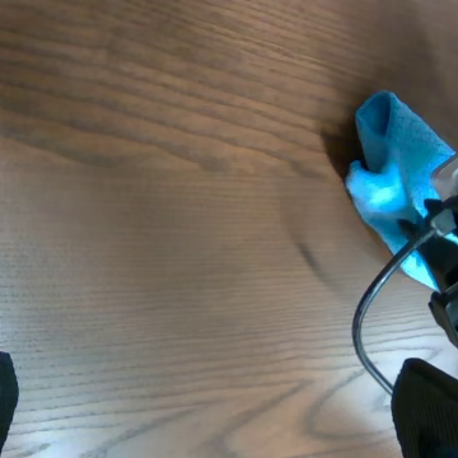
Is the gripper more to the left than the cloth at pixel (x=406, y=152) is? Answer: yes
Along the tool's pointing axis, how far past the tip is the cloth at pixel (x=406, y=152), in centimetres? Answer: 24.4
